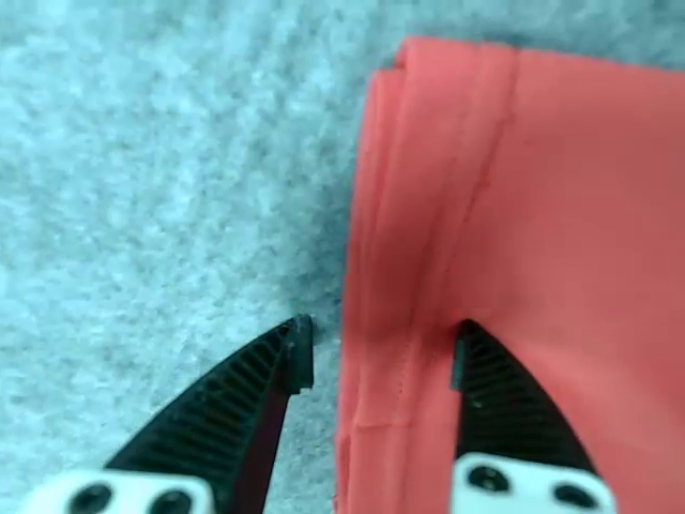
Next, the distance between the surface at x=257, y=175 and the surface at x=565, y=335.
0.083 m

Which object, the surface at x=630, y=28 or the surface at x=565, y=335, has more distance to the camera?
The surface at x=565, y=335

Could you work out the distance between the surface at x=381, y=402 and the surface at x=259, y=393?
0.038 m

